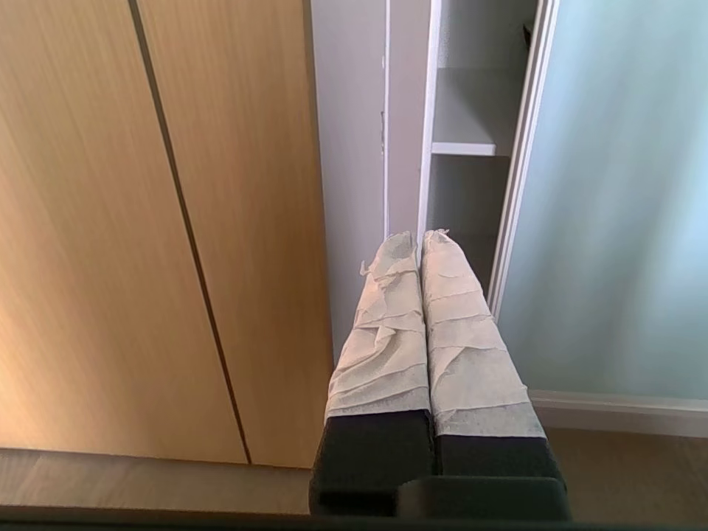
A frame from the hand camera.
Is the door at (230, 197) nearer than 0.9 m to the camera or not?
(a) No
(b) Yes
b
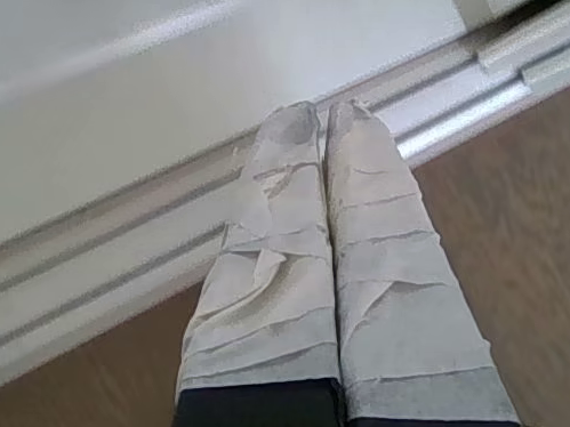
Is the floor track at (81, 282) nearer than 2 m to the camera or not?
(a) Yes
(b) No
a
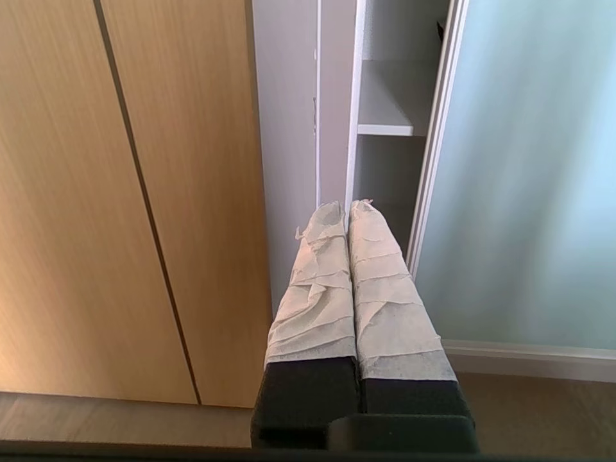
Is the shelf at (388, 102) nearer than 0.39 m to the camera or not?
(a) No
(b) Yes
a
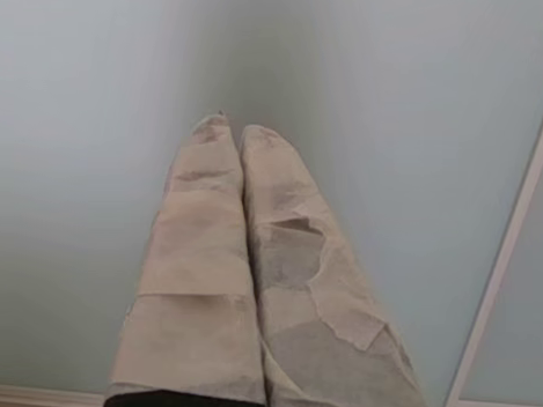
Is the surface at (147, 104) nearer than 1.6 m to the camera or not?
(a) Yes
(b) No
a
